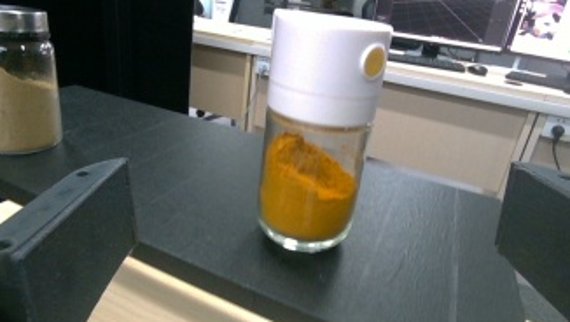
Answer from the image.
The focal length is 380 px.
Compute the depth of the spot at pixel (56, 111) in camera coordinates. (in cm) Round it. 32
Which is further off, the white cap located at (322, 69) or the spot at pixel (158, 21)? spot at pixel (158, 21)
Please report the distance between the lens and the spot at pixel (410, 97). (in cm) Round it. 168
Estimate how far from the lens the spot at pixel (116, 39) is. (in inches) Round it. 55
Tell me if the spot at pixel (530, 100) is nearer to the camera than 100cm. No
